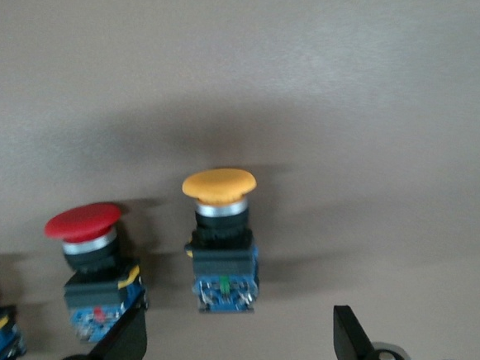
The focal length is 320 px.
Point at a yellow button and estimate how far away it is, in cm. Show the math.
Position in the image: (217, 187)
Opposite edges: (182, 187), (254, 187)
Apparent size = 254 − 182 = 72 px
Physical size ≈ 3.9 cm
Distance from the camera = focal length × physical size / apparent size = 320 × 3.9 / 72 = 17.3 cm
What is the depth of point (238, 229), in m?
0.180
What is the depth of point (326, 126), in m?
0.186
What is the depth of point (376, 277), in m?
0.212
